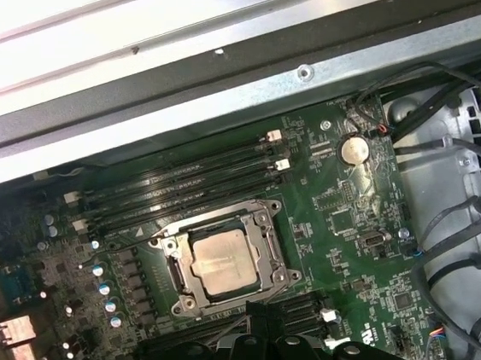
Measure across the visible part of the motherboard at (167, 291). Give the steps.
Real size ~ 28.6 cm
Edge pixels: (28, 327), (411, 231)
Size in pixels = sqrt((411 - 28)**2 + (327 - 231)**2) = 395 px
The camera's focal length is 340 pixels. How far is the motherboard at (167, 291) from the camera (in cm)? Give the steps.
Distance from the camera = focal length * real size / size in pixels = 340 * 28.6 / 395 = 24.6 cm
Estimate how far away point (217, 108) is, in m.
0.10
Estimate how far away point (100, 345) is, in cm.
26.5
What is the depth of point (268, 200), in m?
0.26
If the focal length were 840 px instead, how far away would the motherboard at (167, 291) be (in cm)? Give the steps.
Distance from the camera = focal length * real size / size in pixels = 840 * 28.6 / 395 = 60.8 cm
